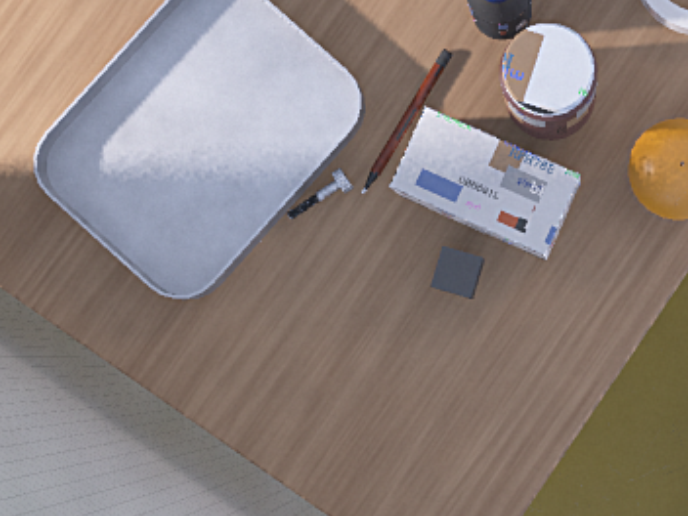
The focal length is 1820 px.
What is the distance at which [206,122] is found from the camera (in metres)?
1.435

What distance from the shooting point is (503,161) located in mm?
1331

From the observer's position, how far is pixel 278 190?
4.676 feet

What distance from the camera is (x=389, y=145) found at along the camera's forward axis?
1410 mm

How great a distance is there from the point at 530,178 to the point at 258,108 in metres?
0.234

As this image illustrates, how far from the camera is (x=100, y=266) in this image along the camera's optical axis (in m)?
1.442

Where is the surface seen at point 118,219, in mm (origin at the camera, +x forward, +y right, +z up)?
(1440, -173, 30)

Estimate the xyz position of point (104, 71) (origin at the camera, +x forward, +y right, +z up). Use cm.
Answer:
(142.0, -18.2, 14.3)

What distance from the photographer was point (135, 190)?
1.439 m

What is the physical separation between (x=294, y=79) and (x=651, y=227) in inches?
11.85

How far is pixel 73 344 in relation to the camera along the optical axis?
1692mm

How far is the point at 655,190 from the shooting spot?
1.330 m

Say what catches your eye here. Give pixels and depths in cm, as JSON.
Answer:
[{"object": "box", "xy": [485, 182], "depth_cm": 133.2}, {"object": "pen", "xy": [407, 118], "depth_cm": 141.0}, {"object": "block", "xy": [458, 272], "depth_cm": 137.5}]
